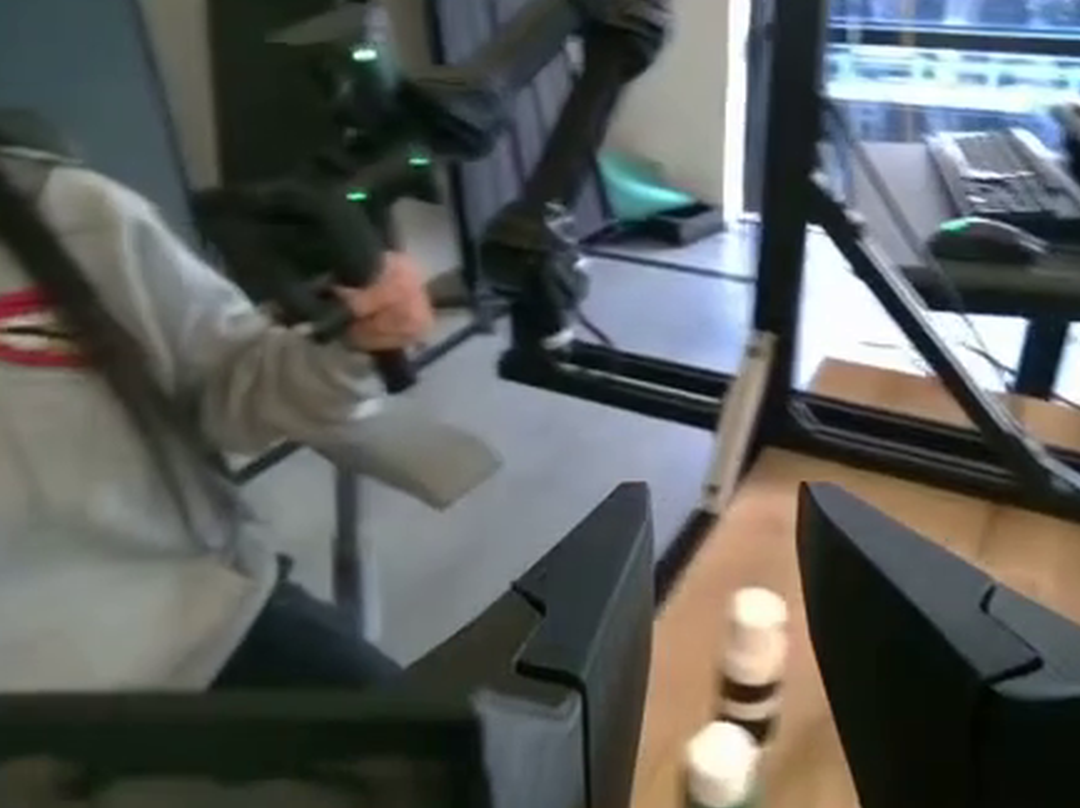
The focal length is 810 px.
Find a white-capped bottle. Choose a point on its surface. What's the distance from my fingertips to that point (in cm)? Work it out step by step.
Where the fingertips would meet: pixel (740, 508), depth ≈ 10.9 cm
White-capped bottle: pixel (722, 749), depth ≈ 33.1 cm
Ahead = object depth − fingertip depth = 33.1 − 10.9 = 22.2 cm
Right of the fingertips ≈ 1.4 cm
Down from the fingertips ≈ 13.7 cm
Distance = √(ahead² + right² + down²) = √(22.2² + 1.4² + 13.7²) = 26.1 cm
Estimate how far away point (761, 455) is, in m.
0.69
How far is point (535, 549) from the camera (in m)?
1.79
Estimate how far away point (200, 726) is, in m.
0.03
